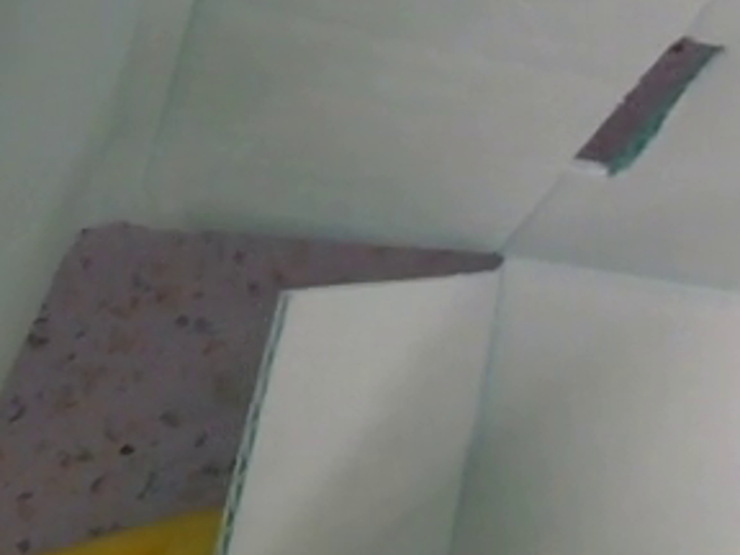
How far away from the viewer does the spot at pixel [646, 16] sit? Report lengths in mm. 80
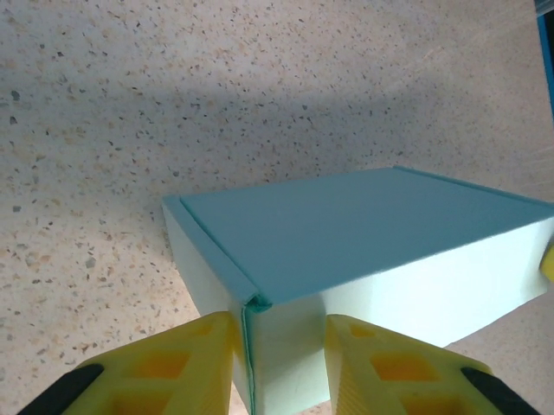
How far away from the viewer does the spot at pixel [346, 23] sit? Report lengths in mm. 283
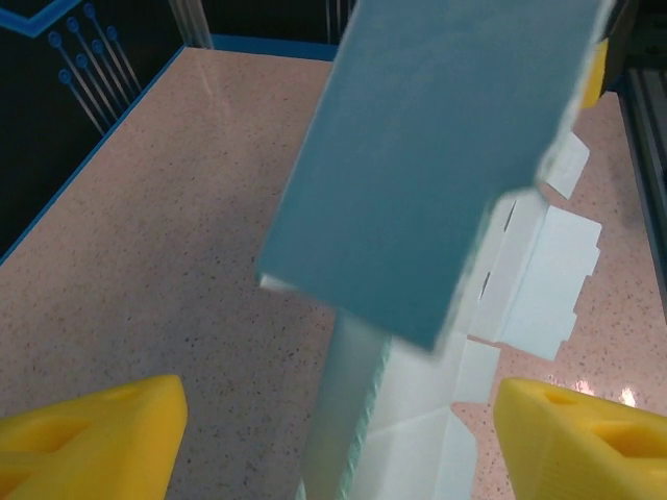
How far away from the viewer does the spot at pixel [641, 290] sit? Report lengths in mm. 405
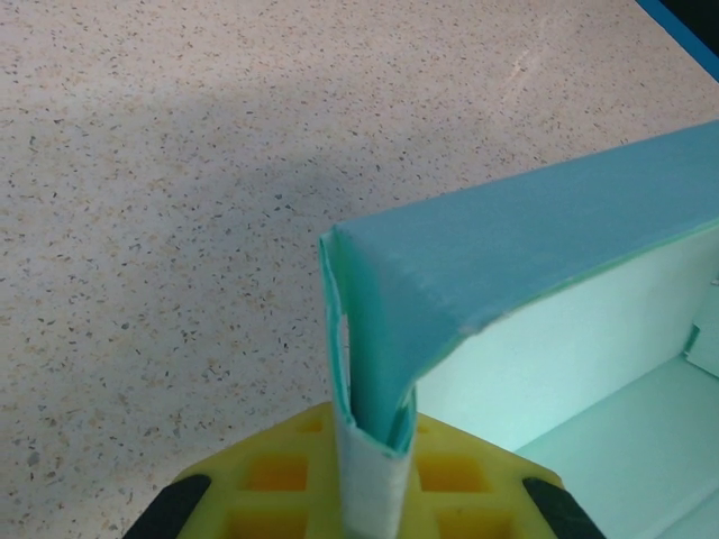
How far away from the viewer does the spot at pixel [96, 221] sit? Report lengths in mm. 230
